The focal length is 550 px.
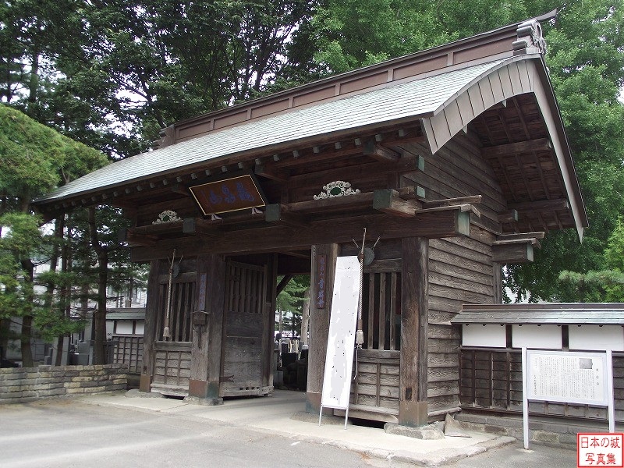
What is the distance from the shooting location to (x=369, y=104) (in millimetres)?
8773

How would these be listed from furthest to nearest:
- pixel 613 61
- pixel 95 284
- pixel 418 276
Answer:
pixel 613 61
pixel 95 284
pixel 418 276

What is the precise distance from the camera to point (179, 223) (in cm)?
1081

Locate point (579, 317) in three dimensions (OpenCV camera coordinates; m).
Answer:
(4.02, 1.26, 8.28)

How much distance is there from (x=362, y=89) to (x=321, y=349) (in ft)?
17.1

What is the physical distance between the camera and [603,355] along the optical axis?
7301 mm

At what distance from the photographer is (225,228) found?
35.5 ft

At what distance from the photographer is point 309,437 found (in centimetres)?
776

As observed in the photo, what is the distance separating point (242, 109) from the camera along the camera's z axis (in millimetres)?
13133

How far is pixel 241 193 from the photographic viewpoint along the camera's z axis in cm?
964

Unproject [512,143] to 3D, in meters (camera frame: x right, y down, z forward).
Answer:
(3.98, -1.78, 10.91)

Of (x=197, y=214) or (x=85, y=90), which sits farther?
(x=85, y=90)

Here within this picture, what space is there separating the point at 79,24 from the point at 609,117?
17.3 meters

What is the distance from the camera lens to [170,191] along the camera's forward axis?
1137cm

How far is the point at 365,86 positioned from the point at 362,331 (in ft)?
16.5

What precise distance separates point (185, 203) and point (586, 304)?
25.2 ft

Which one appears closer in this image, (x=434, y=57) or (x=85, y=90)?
(x=434, y=57)

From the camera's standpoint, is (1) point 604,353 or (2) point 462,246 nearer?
(1) point 604,353

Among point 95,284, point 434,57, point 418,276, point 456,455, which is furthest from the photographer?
point 95,284

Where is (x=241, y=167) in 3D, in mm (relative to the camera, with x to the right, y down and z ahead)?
(-1132, -1070, 8836)

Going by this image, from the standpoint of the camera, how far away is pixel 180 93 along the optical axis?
63.1ft

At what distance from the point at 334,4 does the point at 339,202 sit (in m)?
13.7

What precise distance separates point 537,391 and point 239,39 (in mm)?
18278
